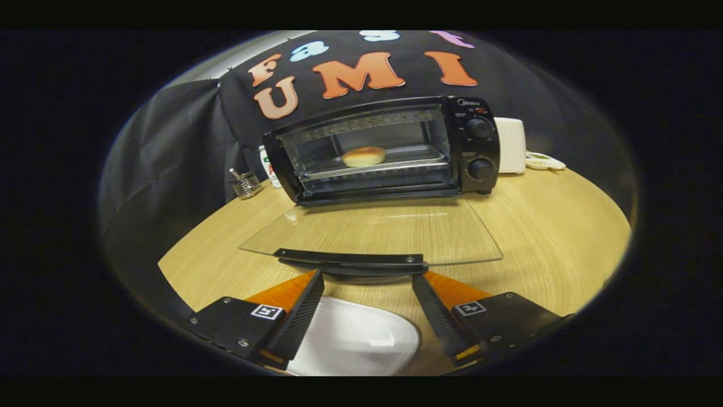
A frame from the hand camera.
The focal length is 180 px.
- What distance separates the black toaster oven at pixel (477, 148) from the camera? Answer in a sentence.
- The distance between the lens and the black toaster oven at pixel (477, 148) is 211 mm.
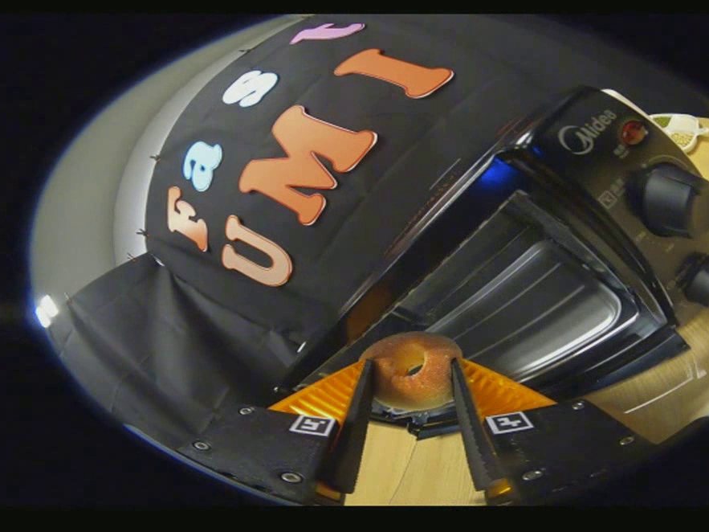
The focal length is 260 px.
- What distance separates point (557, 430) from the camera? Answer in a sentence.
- The distance between the lens and point (557, 430) is 45 mm.
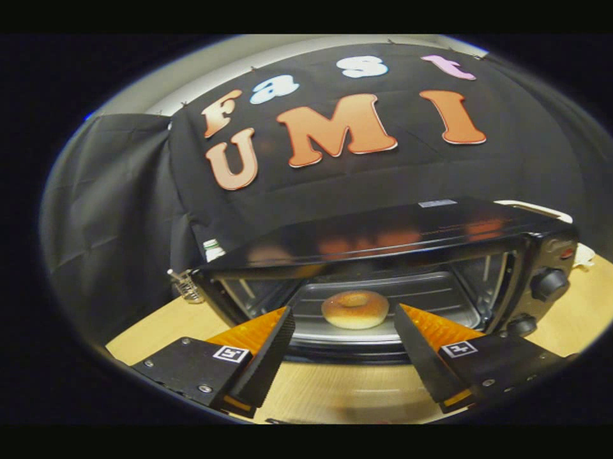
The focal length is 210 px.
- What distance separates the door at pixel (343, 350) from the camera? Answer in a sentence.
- The distance between the lens and the door at pixel (343, 350) is 188 mm.
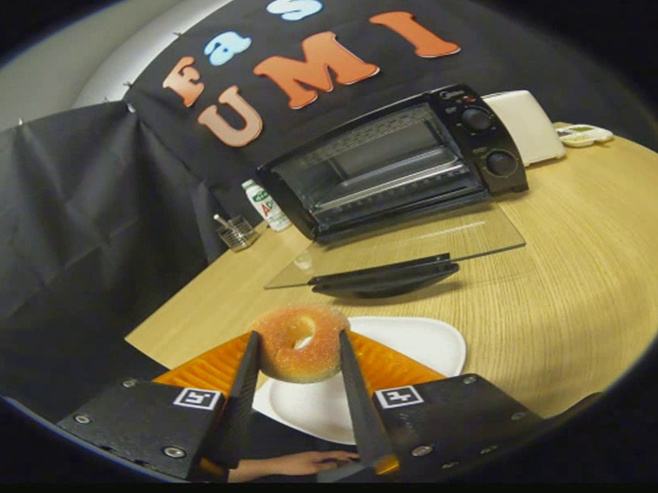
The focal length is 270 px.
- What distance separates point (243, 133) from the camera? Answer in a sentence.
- The distance between the lens and point (243, 133) is 1010 mm.
